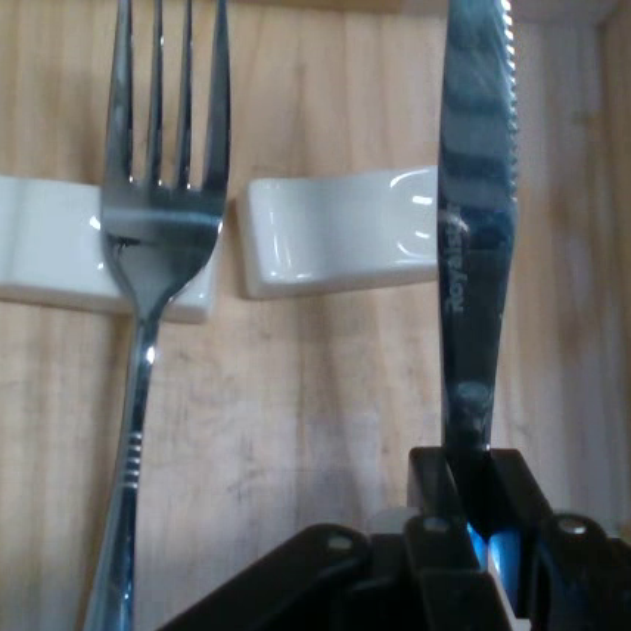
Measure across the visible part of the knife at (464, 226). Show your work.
Physical span ≈ 1.4 cm
Opposite edges: (437, 226), (515, 226)
Span in the image = 515 - 437 = 78 px
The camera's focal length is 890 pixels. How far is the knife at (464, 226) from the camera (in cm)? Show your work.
Distance = focal length × physical span / span in the image = 890 × 1.4 / 78 = 16.0 cm
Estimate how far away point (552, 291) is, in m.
0.280
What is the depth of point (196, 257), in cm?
24.1
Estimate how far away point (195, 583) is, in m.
0.248
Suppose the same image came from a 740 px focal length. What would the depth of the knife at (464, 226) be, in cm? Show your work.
Distance = focal length × physical span / span in the image = 740 × 1.4 / 78 = 13.3 cm
